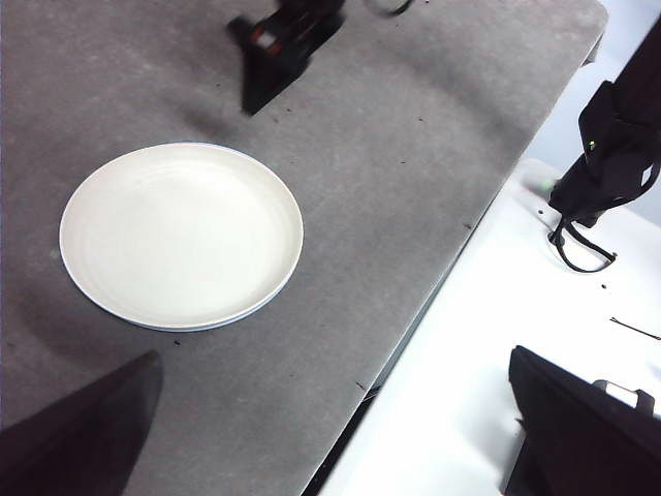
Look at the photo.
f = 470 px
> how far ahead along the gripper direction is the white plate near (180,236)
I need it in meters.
0.310 meters
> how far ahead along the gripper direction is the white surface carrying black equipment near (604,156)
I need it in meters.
0.347 meters
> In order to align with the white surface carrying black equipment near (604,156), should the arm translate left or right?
right
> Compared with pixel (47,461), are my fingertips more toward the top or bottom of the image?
top
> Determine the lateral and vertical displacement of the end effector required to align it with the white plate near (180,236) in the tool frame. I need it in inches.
5.9 inches left and 2.8 inches down
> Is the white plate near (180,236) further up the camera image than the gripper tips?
yes
